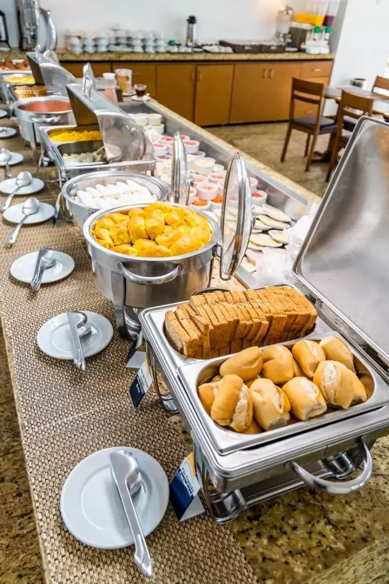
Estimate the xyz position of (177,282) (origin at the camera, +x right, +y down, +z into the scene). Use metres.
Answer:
(-0.04, -0.02, 0.89)

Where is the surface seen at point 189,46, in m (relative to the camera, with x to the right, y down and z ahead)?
(-0.06, -2.87, 4.93)

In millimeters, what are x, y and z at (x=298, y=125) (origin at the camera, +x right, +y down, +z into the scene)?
(1027, -1646, 4197)

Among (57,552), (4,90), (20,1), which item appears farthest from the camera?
(20,1)

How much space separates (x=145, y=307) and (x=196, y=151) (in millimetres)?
1353

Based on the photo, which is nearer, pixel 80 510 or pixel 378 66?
pixel 80 510

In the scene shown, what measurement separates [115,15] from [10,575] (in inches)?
207

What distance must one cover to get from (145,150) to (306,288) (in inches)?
33.6

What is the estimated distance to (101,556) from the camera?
0.60m

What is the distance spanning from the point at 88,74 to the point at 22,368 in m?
1.26

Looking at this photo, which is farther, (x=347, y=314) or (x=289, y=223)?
(x=289, y=223)

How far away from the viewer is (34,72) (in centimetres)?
243

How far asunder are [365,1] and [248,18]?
4.86 feet

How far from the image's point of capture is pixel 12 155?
197 cm

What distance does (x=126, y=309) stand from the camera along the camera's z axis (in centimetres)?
103

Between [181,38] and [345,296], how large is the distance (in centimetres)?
533

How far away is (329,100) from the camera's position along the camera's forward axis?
6.06m

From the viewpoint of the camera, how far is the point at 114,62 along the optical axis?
4.38m

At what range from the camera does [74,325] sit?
0.96 meters

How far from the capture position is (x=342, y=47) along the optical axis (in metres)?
5.47

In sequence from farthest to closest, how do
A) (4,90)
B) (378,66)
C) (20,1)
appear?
(378,66) → (20,1) → (4,90)

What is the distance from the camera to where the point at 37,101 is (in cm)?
201

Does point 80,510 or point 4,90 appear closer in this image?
point 80,510
